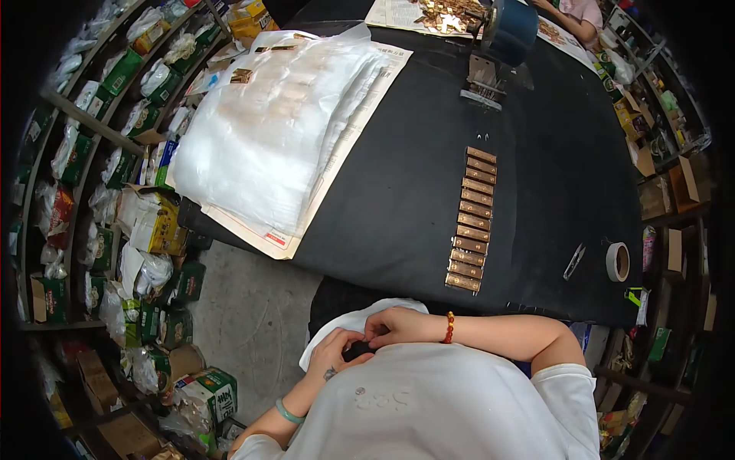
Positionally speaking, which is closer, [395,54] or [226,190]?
[226,190]

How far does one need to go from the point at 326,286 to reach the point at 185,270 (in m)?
0.986

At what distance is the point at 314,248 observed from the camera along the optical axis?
36.7cm

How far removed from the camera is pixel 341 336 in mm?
324

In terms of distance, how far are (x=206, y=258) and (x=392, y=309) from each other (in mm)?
1302

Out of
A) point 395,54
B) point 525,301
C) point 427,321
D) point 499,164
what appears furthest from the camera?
point 395,54

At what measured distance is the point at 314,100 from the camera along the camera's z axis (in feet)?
1.009

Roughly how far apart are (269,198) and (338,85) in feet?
0.683

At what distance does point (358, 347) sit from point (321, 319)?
109mm

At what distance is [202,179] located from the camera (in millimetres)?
347

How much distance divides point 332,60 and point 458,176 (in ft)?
0.966

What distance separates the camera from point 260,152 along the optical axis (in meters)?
0.328

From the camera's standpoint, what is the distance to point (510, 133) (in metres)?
0.384

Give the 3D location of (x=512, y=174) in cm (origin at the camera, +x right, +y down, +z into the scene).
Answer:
(27.8, -12.6, 37.5)

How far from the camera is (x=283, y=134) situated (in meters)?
0.318

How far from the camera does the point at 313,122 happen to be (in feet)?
1.022

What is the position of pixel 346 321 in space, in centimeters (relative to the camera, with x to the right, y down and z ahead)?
(-3.6, 14.4, 39.9)

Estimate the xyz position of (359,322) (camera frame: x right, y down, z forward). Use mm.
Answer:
(-12, 144, 394)

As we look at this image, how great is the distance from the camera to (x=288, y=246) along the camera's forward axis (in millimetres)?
365

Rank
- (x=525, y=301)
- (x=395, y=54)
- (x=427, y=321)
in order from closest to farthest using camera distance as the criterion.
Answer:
(x=427, y=321)
(x=525, y=301)
(x=395, y=54)

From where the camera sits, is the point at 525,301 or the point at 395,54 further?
the point at 395,54

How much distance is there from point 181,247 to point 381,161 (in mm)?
1081
